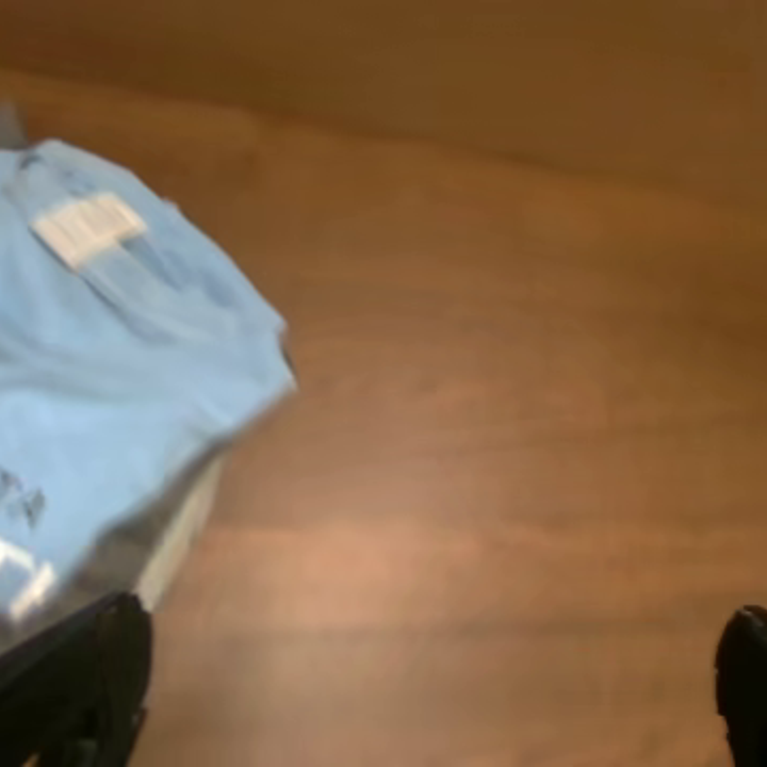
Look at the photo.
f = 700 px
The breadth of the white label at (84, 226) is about 28 millimeters.
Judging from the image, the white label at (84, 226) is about 42 millimeters long.
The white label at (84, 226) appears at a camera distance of 331 millimeters.
